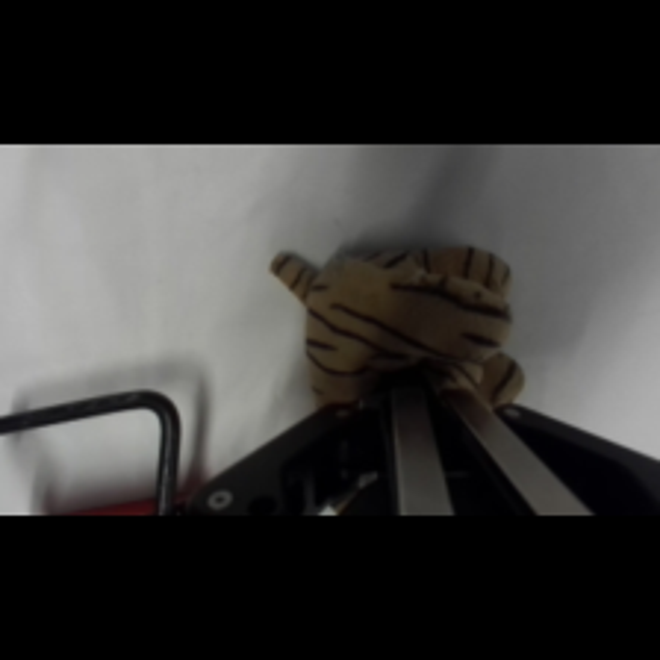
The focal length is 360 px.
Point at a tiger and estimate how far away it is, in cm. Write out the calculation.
Pixel: (446, 313)
Opposite edges: (307, 334), (507, 327)
Size in the image = √((507 − 307)² + (334 − 327)²) = 200 px
True size ≈ 7.6 cm
Depth = focal length × true size ÷ size in the image = 360 × 7.6 ÷ 200 = 13.7 cm
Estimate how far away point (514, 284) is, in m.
0.17
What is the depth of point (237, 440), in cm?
17.9
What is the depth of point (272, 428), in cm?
17.8
